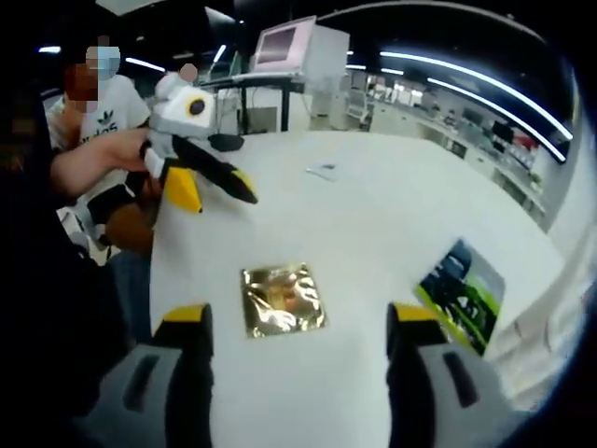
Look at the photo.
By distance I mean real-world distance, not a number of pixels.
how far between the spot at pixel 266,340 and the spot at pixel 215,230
About 0.131 m.
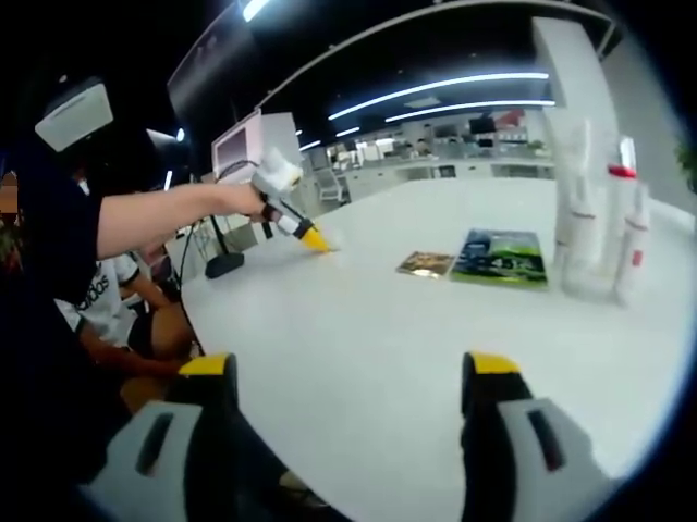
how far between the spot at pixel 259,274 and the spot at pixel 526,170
About 2.674 m.
